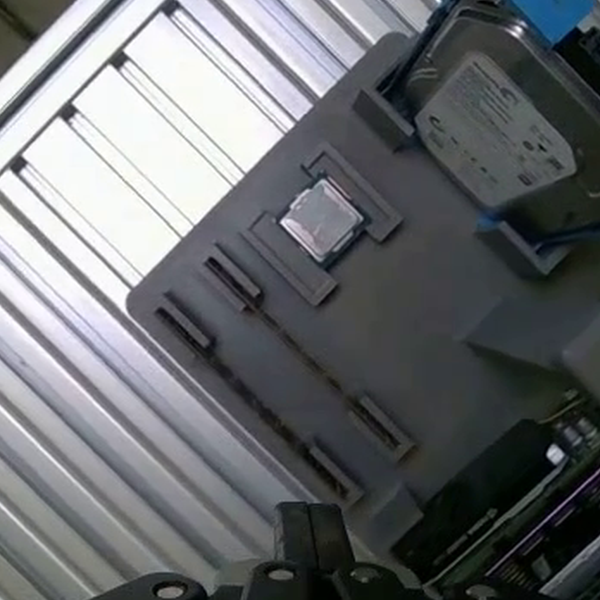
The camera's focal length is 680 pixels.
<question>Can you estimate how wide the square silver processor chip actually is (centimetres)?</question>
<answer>Around 3.4 cm</answer>
